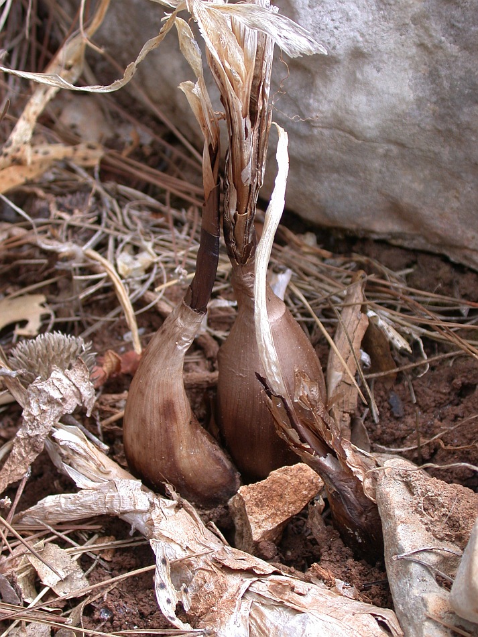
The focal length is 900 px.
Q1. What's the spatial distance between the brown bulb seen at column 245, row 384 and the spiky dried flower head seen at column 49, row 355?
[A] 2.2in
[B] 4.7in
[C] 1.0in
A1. A

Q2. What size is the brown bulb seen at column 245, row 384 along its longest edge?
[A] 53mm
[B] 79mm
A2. A

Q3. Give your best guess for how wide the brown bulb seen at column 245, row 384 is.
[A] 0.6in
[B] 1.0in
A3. B

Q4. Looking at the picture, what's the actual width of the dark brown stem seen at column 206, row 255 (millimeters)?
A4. 5mm

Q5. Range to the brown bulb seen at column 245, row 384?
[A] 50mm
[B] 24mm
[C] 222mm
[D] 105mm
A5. C

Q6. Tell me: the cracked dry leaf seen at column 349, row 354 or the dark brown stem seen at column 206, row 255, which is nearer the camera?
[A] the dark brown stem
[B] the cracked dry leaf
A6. A

